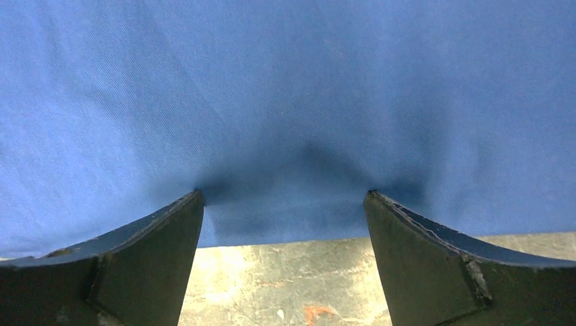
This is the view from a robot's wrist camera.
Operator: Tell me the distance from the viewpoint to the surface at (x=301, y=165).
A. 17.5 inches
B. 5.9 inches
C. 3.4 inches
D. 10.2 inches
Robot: B
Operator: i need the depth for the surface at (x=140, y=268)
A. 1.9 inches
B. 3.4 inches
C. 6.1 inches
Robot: B
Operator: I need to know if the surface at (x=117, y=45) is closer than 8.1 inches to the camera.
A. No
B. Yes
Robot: B
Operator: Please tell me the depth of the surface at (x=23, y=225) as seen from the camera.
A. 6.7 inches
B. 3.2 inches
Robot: A
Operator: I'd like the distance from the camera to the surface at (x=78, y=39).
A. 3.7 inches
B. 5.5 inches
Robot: B
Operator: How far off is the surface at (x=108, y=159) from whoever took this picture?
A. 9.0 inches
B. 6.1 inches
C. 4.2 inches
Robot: B
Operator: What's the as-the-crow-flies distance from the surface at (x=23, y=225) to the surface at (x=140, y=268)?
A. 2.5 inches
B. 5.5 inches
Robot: B
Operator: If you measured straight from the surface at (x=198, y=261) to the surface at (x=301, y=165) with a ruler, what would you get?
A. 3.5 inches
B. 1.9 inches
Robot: A
